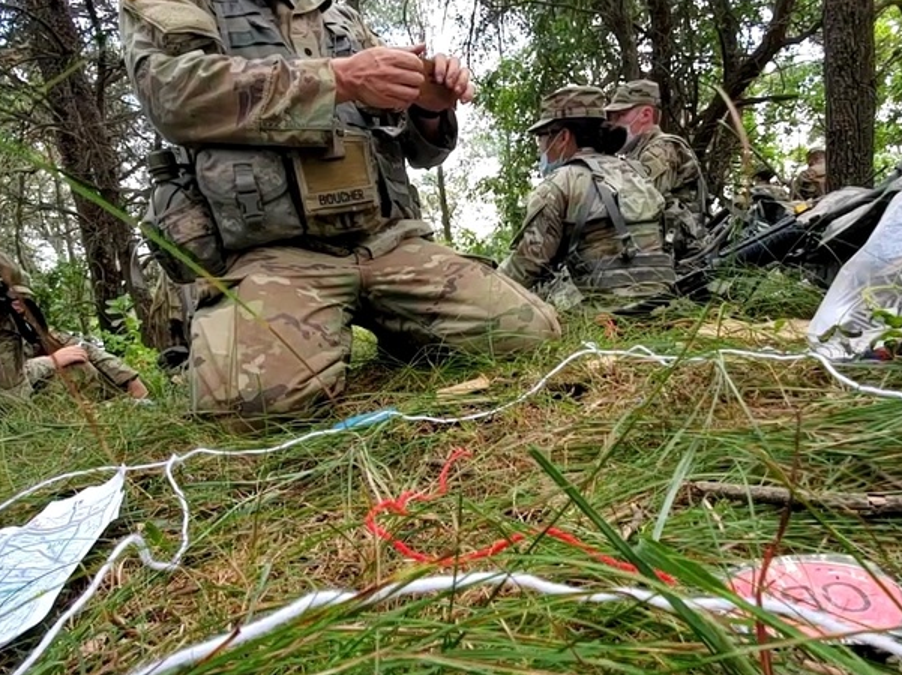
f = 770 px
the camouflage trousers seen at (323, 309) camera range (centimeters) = 116
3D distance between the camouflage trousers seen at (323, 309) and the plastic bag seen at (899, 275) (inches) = 32
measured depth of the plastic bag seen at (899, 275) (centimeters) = 99
